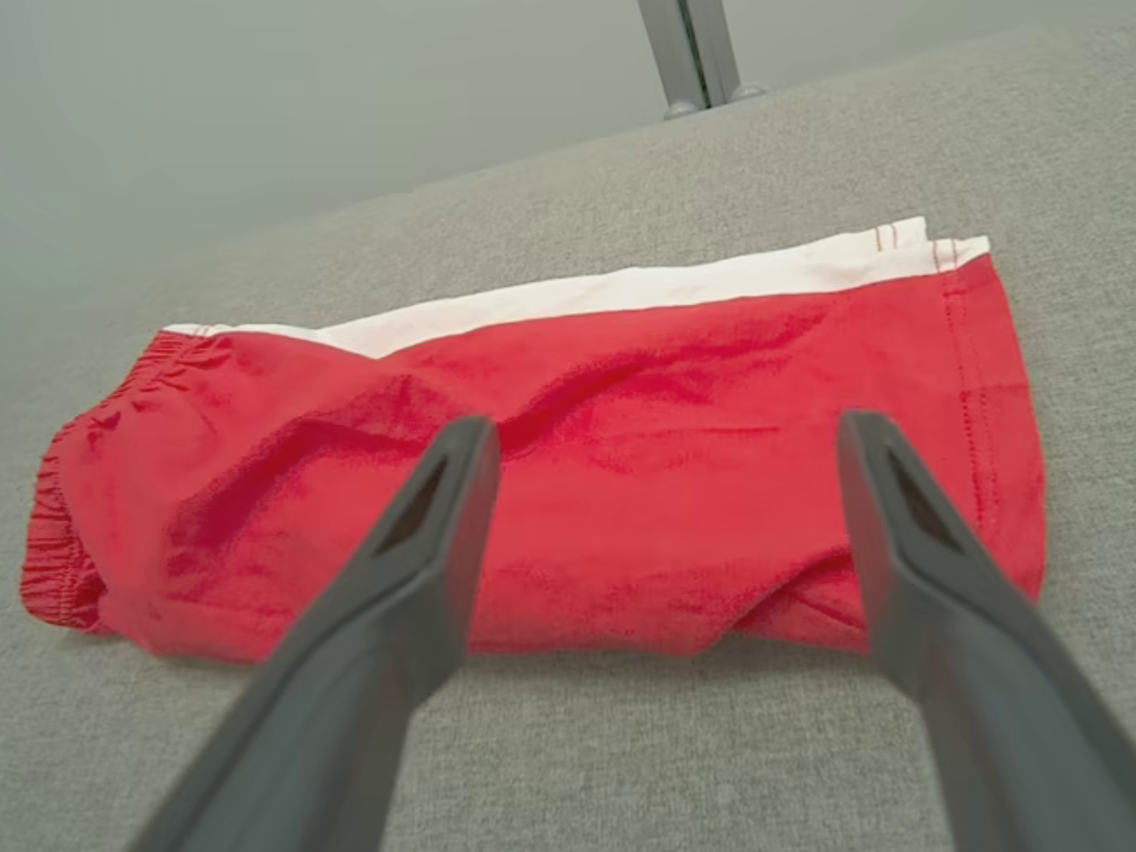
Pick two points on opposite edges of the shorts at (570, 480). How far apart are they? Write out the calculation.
True size: about 31.8 cm
Endpoints: (25, 560), (1035, 413)
Size in the image = sqrt((1035 - 25)^2 + (560 - 413)^2) = 1021 px
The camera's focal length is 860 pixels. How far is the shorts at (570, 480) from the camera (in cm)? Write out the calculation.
Depth = focal length * true size / size in the image = 860 * 31.8 / 1021 = 26.8 cm
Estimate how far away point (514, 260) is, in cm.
39.4
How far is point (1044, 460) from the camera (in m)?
0.230
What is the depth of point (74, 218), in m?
0.980
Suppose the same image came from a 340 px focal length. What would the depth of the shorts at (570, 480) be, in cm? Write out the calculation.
Depth = focal length * true size / size in the image = 340 * 31.8 / 1021 = 10.6 cm
